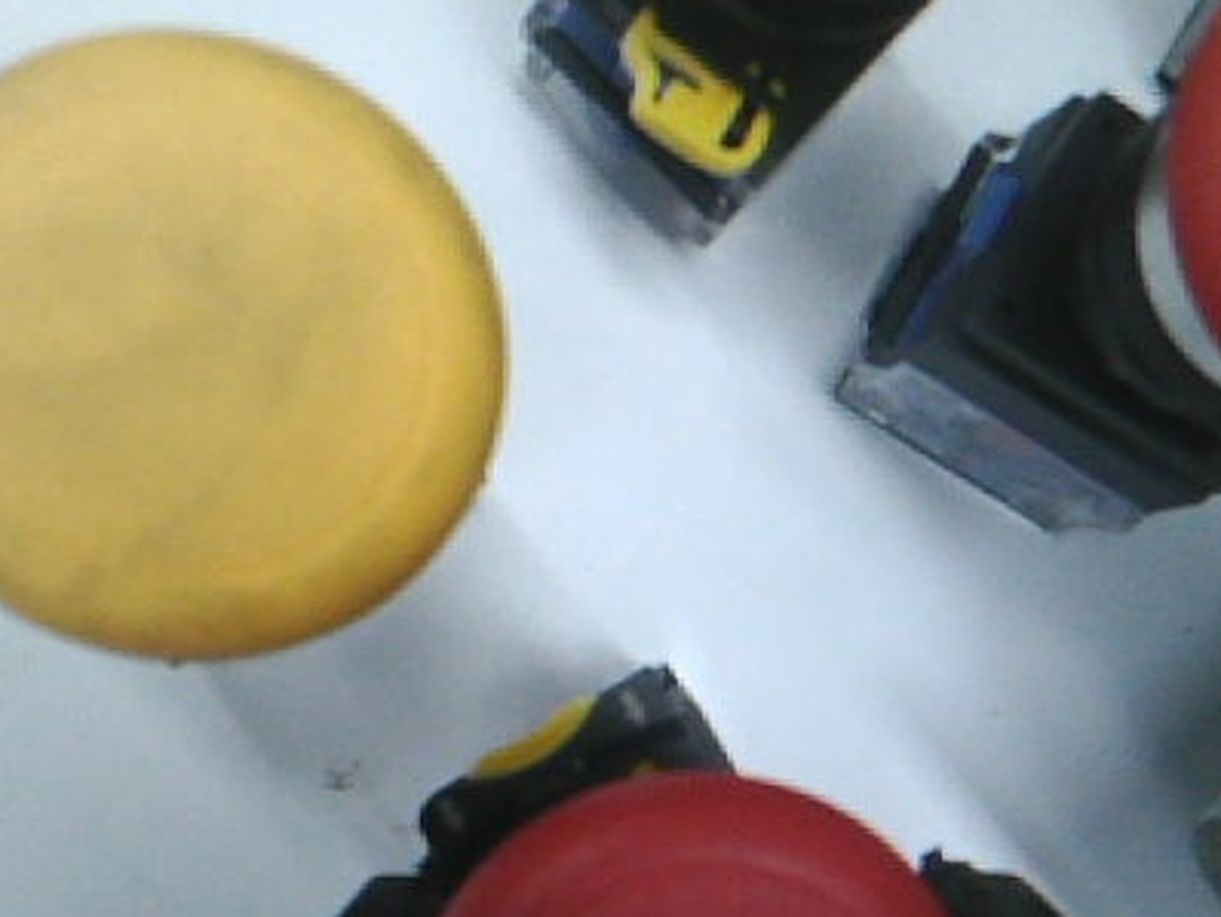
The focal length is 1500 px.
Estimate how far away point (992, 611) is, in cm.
18.2
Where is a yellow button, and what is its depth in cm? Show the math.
Pixel: (182, 363)
Endpoints: (179, 35), (179, 657)
Size in the image = 657 − 35 = 622 px
True size ≈ 3.7 cm
Distance = focal length × true size / size in the image = 1500 × 3.7 / 622 = 8.9 cm
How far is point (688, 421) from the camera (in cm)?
17.5
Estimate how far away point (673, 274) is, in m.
0.17
